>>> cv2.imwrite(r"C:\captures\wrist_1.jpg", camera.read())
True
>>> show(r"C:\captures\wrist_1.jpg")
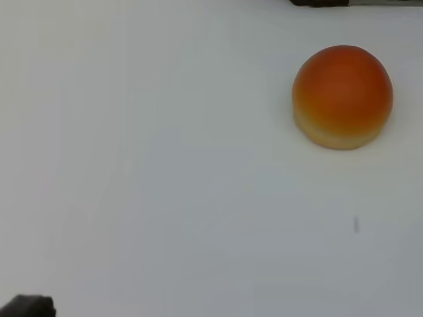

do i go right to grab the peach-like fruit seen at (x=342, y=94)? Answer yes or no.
Yes

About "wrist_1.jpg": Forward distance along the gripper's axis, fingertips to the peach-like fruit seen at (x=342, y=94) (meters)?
The peach-like fruit seen at (x=342, y=94) is 0.300 metres ahead.

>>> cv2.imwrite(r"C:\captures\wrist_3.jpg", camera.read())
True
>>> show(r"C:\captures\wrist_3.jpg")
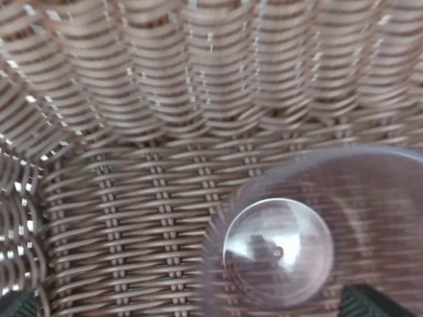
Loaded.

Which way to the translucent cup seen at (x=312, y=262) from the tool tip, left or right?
Right for the translucent cup seen at (x=312, y=262).

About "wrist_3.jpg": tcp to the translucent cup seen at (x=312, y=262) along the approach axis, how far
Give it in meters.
The translucent cup seen at (x=312, y=262) is 0.080 metres ahead.

